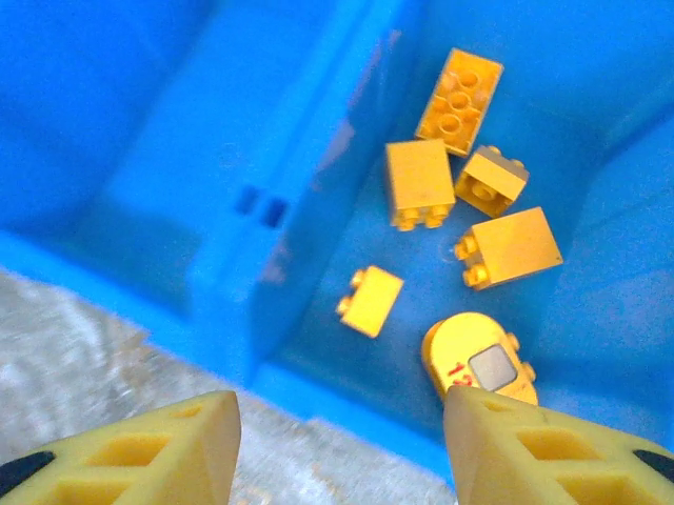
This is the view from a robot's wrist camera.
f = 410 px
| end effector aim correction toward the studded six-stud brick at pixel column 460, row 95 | Right 0.072 meters and up 0.053 meters. |
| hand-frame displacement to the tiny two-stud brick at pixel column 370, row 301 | Right 0.015 meters, down 0.038 meters and forward 0.107 meters. |
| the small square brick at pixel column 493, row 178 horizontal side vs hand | Right. |
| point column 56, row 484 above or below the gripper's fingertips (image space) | Below. |
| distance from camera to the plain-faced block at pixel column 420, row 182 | 0.220 meters. |
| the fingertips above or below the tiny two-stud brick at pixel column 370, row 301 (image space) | Below. |
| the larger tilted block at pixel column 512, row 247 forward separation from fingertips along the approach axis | 0.122 meters. |
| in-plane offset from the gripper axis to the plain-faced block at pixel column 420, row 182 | Right 0.044 meters and up 0.012 meters. |
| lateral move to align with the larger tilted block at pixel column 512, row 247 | Right 0.089 meters. |
